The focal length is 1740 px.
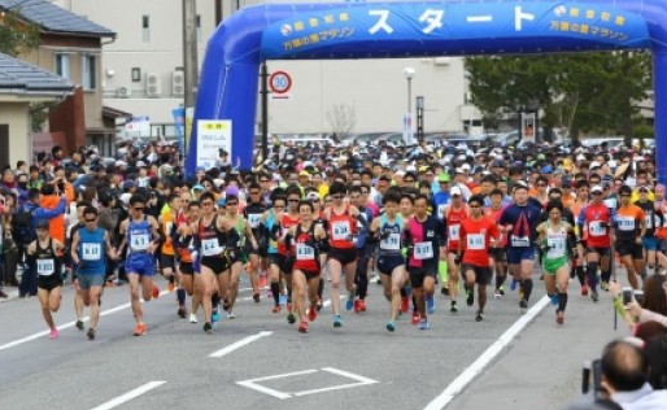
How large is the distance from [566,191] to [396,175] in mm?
4328

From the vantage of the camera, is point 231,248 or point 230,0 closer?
point 231,248

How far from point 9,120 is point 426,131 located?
152 feet

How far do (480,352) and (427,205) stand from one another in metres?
2.90

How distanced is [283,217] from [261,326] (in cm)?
167

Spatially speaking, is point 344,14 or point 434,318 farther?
point 344,14

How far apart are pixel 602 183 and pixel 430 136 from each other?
53.8 meters

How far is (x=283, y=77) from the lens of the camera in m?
39.6

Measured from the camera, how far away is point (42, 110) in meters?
48.0

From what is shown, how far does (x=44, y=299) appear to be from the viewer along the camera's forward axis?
1948 centimetres

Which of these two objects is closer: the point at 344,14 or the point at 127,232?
the point at 127,232

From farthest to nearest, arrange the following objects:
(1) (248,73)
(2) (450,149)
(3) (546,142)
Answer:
(3) (546,142), (2) (450,149), (1) (248,73)

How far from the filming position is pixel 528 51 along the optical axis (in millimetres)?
30510

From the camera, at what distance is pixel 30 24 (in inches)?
1767

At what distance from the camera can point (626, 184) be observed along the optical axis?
23657 mm

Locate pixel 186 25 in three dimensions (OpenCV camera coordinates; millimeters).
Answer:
(-3056, -3729, 36070)

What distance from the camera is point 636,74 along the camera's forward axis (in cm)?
5875

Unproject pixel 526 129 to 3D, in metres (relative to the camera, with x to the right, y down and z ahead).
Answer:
(5.69, -2.24, 51.23)

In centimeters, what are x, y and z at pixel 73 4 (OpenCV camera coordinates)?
(-1130, -871, 7555)

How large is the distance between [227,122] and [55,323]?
9.57 m

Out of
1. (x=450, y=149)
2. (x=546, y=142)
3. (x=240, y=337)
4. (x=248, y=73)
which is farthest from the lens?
(x=546, y=142)

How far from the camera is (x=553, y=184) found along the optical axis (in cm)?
2624

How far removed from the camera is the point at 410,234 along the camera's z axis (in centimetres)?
2017
